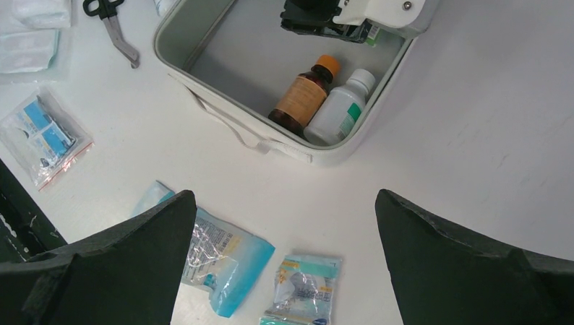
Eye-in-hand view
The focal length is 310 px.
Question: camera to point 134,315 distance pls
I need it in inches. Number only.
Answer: 3.5

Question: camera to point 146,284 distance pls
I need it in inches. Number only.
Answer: 3.8

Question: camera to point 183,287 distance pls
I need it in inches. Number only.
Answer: 14.2

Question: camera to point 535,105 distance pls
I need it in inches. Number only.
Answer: 14.6

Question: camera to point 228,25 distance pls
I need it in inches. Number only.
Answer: 16.7

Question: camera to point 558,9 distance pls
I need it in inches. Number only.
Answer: 15.5

